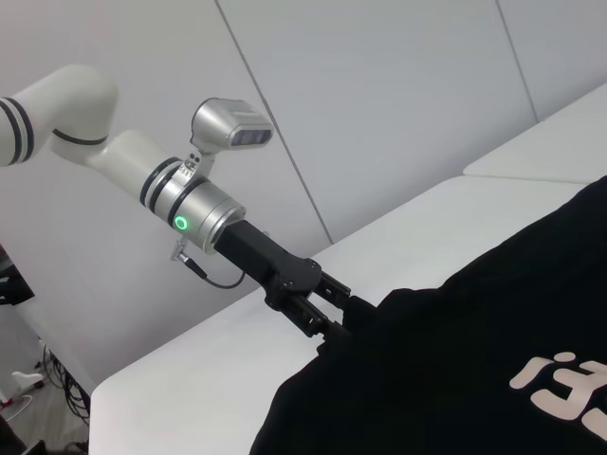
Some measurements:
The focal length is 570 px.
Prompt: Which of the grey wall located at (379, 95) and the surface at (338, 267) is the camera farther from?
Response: The grey wall located at (379, 95).

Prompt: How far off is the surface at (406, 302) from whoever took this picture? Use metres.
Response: Around 0.536 metres.

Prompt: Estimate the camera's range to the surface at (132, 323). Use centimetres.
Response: Around 80.6 centimetres.

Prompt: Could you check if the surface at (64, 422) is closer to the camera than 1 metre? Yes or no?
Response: No.

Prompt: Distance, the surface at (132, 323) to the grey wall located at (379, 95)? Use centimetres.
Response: Around 49.2 centimetres.

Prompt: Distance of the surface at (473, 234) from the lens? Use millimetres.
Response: Around 639 millimetres.

